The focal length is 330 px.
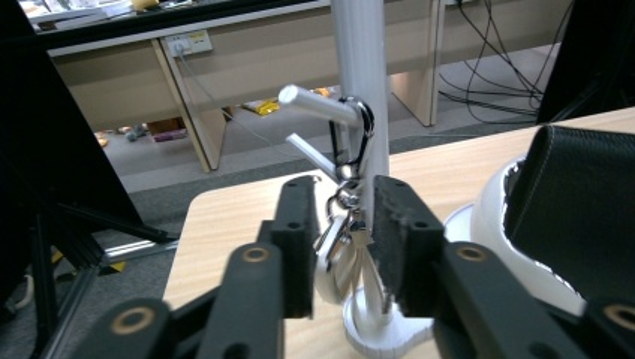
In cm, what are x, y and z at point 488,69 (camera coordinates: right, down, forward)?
(105.9, -68.3, 199.7)

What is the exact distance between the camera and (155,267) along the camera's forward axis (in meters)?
1.12

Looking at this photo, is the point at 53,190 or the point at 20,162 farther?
the point at 53,190

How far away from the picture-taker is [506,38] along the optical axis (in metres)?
1.42

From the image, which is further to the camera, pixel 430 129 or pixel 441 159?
pixel 430 129

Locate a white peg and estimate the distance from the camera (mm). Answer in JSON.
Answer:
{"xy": [315, 103], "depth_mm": 110}

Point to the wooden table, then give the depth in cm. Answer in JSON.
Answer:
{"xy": [225, 225], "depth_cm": 38.2}

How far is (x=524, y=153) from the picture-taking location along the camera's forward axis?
41.3cm

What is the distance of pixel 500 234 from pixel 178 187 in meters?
1.49

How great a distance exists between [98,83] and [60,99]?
0.45m

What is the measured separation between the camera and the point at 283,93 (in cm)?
10.2

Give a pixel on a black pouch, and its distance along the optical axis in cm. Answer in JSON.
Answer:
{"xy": [581, 208], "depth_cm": 18.9}

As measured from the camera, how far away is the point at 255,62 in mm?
1322

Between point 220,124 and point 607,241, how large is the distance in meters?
1.79

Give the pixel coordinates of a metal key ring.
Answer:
(339, 238)

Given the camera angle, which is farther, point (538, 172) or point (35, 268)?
point (35, 268)

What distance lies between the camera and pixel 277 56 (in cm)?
132.3

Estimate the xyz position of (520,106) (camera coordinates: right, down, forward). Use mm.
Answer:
(1031, -371, 1641)

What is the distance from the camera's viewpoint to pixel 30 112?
0.88m

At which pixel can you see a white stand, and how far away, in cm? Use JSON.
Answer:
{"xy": [361, 90], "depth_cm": 13.1}

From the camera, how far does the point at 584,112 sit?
3.765ft

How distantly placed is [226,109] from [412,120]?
1153 mm
